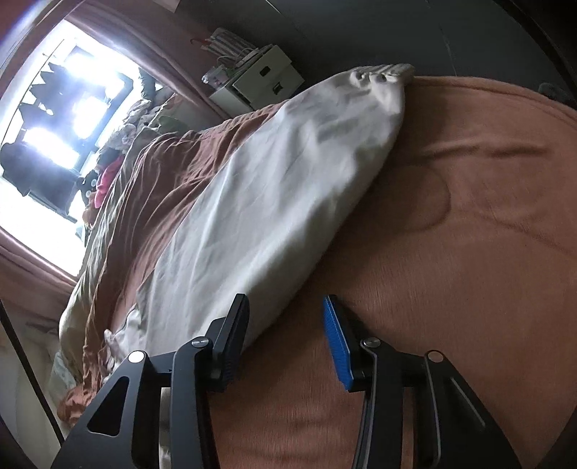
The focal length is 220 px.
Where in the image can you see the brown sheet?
(469,253)

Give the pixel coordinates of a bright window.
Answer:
(75, 121)

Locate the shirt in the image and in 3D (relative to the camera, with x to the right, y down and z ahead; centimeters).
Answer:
[274, 202], at (-0.6, -2.5, 12.9)

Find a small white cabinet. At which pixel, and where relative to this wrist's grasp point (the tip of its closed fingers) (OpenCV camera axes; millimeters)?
(260,81), offset (-132, -896, 827)

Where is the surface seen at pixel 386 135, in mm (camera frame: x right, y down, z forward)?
(58, -65, 112)

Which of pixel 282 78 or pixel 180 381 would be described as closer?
pixel 180 381

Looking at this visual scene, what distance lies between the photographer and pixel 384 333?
0.318ft

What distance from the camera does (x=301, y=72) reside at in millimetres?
1008

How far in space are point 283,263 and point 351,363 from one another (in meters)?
0.058

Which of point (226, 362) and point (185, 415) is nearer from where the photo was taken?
point (185, 415)

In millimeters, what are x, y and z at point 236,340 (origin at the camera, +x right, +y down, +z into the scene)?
(-19, 36, 82)

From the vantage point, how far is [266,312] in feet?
0.370

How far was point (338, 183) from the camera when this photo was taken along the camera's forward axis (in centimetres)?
11.2

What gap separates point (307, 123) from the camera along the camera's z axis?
0.143 m

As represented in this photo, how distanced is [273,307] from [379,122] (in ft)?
0.408

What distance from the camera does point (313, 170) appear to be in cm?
12.5

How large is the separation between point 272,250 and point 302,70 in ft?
4.396

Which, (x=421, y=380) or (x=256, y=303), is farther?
(x=256, y=303)

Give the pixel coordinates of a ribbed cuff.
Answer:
(393, 70)

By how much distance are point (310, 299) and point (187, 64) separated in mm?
1497

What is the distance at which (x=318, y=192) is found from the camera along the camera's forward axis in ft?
0.377

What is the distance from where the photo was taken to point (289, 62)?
95.6cm
